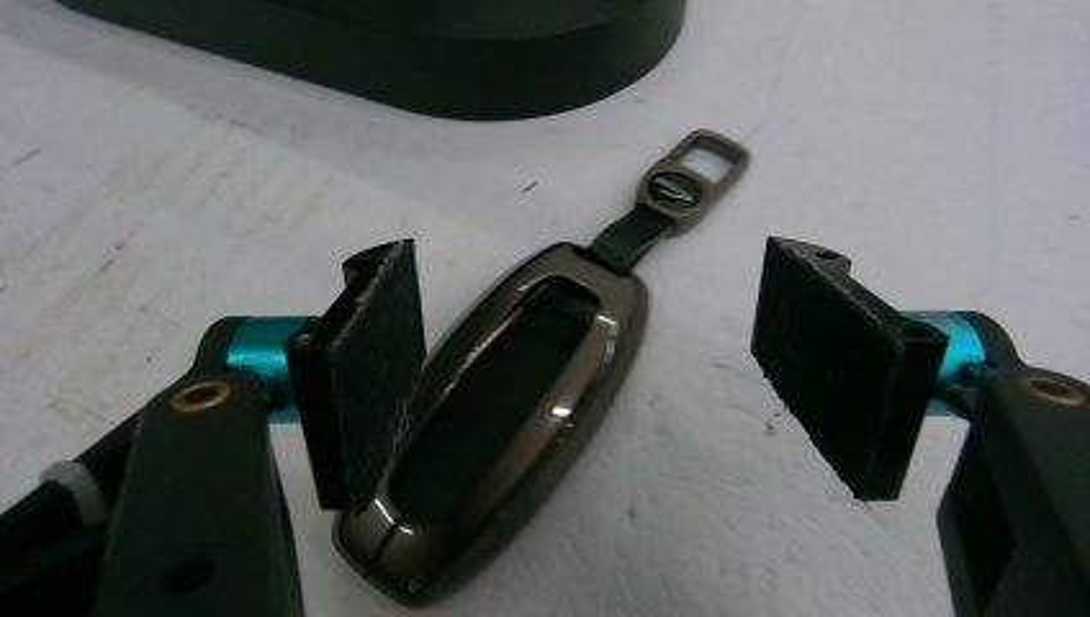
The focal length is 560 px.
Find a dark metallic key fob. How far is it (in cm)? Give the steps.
Pixel: (528, 366)
Edges: (472, 308), (611, 401)
Apparent size = √((611 - 472)² + (401 - 308)²) = 167 px
True size ≈ 4.1 cm
Distance = focal length × true size / apparent size = 560 × 4.1 / 167 = 13.7 cm
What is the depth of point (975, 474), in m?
0.067
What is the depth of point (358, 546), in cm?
11.3
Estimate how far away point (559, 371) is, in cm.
13.1
